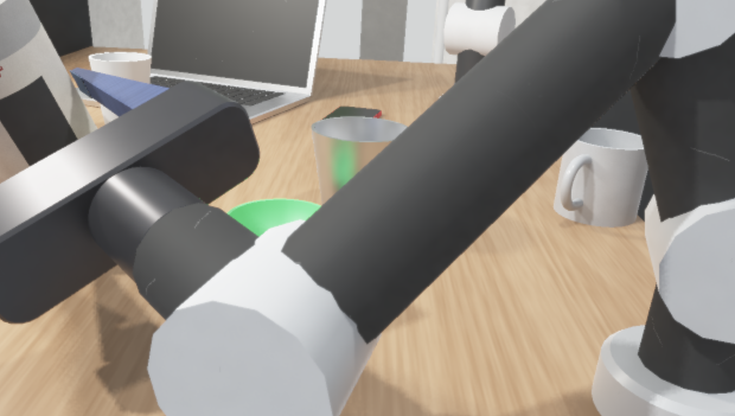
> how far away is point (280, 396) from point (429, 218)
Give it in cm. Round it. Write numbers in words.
eight centimetres
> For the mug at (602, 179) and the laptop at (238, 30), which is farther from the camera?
the laptop
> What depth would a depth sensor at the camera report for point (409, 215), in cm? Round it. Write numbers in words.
twenty-four centimetres
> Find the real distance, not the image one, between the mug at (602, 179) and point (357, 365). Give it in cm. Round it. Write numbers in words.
forty-six centimetres
